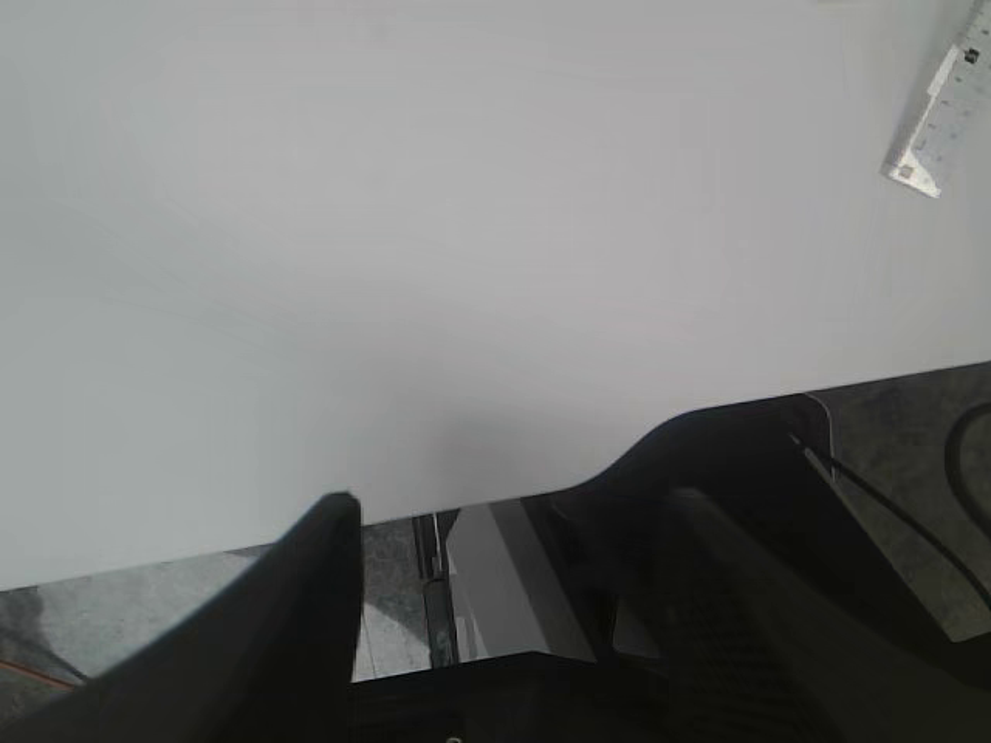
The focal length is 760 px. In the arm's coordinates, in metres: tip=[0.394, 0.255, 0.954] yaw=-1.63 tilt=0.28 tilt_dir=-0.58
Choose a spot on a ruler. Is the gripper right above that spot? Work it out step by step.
Ruler: pixel (920, 158)
Going straight down, the gripper lands at: (435, 367)
Offset right in the picture ≈ 0.207 m
Offset up in the picture ≈ 0.086 m
Picture right, in the arm's axes = (cos(yaw), sin(yaw)) = (cos(-1.63), sin(-1.63)) = (-0.059, -0.998)
Picture up, in the arm's axes = (-sin(yaw), cos(yaw)) = (0.998, -0.059)
Move = offset right * picture right + offset up * picture up = 0.207 * (-0.059, -0.998) + 0.086 * (0.998, -0.059) = (0.074, -0.212) m
Target = tip + move = (0.394, 0.255) + (0.074, -0.212) = (0.468, 0.043) m
Length of the move = sqrt(0.074^2 + (-0.212)^2) = 0.225 m
Lined up (within 0.02 m)? 0.225 >= 0.02, so no
